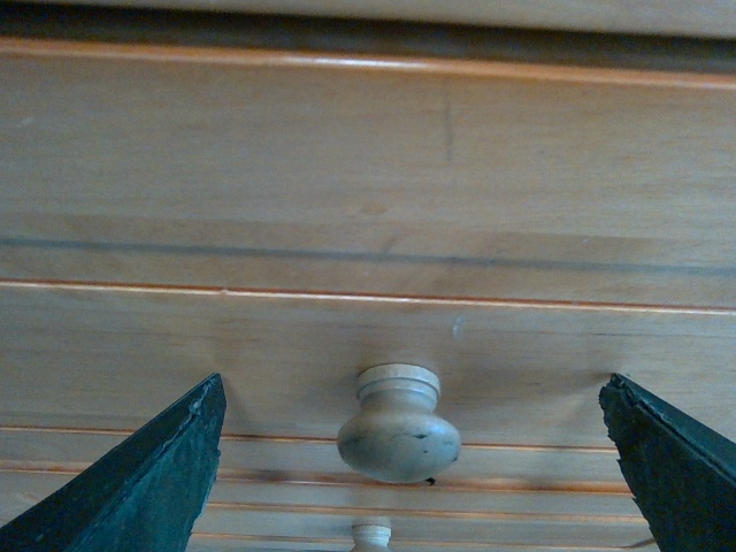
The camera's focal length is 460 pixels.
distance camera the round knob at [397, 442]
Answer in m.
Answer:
0.083 metres
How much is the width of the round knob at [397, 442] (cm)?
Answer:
2.0 centimetres
